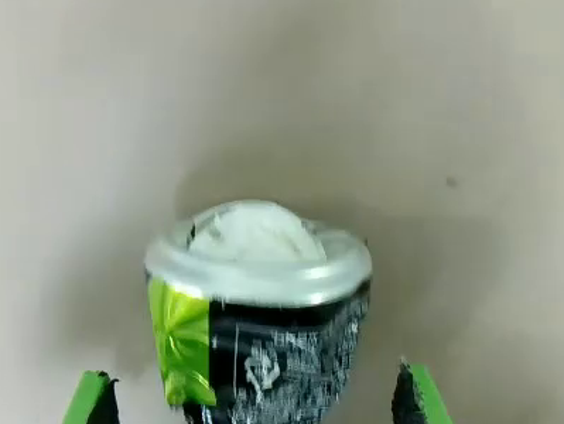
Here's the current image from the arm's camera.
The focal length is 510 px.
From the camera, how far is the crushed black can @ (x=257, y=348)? The distance from the camera to the crushed black can @ (x=257, y=348) is 106 mm.
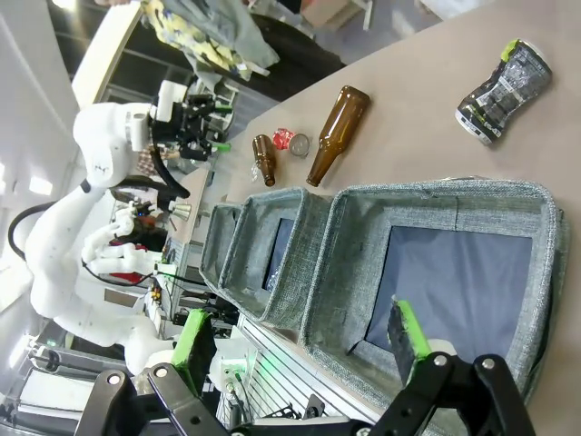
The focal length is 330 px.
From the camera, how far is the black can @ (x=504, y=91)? The distance from the camera to the black can @ (x=504, y=91) is 280 mm.
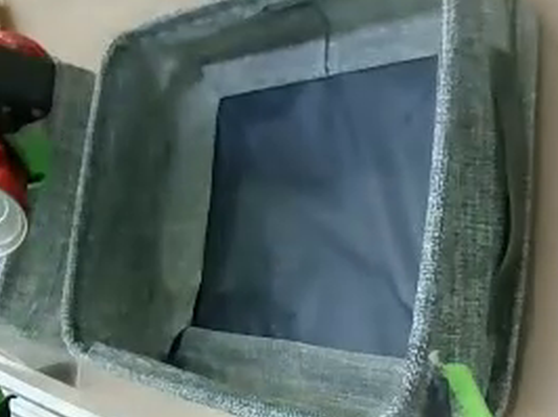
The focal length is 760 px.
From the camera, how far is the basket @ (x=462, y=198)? The distance from the camera to the basket @ (x=462, y=198) is 299 mm.
